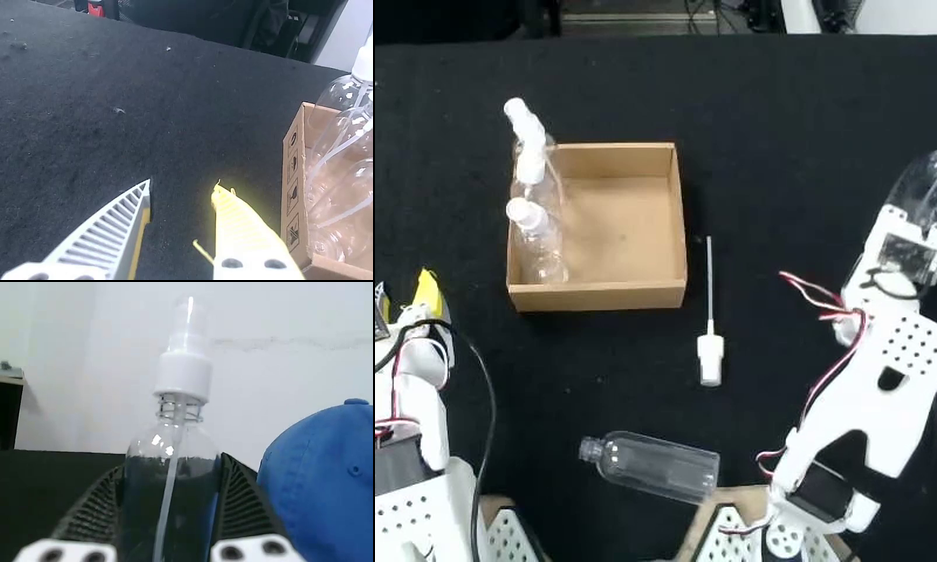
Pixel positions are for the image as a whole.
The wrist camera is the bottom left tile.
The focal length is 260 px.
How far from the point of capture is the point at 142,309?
86.5 cm

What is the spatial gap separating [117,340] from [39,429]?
0.762 m

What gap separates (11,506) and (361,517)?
225 millimetres

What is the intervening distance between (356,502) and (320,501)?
1.9cm

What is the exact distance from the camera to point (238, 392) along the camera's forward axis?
0.561m

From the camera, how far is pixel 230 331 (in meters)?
0.599

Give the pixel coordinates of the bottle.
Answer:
(170, 503)

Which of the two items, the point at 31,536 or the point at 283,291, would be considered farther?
the point at 283,291

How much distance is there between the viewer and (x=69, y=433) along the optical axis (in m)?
1.180

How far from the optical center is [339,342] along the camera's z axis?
1.542 ft

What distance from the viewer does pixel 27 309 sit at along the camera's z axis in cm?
142.0

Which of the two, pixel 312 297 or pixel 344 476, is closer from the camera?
pixel 344 476

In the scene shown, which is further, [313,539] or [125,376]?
[125,376]

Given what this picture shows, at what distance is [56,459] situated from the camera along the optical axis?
281mm

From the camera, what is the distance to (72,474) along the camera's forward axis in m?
0.257

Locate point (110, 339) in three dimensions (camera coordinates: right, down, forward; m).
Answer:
(-0.271, -0.297, 0.988)

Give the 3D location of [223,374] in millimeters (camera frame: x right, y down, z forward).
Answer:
(91, -101, 597)

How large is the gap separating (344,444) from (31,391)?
161.9 centimetres
